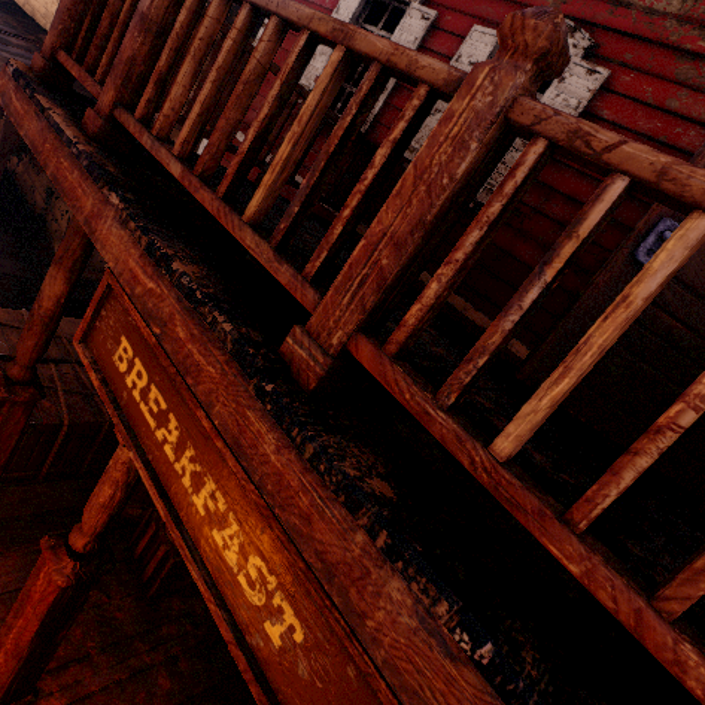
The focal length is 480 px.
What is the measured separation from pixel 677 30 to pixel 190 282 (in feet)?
14.3

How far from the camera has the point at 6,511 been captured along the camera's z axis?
464cm

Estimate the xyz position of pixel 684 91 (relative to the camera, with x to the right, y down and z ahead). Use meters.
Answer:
(2.52, -1.99, 3.64)

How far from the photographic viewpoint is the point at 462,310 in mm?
4483

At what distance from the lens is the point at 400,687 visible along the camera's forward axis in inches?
40.0

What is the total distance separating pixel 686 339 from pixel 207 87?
2945 millimetres

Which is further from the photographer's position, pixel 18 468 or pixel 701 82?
pixel 18 468

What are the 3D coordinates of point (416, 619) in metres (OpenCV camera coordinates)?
(0.13, 0.56, 1.02)

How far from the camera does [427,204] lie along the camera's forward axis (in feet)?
4.02

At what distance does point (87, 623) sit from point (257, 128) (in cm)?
460

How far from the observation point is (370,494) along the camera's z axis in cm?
111

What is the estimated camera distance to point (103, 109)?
2304 millimetres

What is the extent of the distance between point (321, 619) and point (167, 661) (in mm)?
4169

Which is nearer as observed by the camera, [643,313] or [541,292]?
[541,292]

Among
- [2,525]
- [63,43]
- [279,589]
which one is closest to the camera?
[279,589]

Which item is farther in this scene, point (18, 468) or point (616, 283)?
point (18, 468)

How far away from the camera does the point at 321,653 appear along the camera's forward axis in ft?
3.95

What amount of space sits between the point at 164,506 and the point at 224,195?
113 cm

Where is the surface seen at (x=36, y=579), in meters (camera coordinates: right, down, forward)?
(-2.00, 1.42, 2.99)

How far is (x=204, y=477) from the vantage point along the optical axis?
1514 mm

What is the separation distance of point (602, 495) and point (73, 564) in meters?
3.05

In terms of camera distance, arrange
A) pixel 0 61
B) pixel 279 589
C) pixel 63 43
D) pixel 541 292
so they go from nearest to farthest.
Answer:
1. pixel 541 292
2. pixel 279 589
3. pixel 63 43
4. pixel 0 61

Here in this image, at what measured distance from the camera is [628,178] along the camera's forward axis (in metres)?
1.01
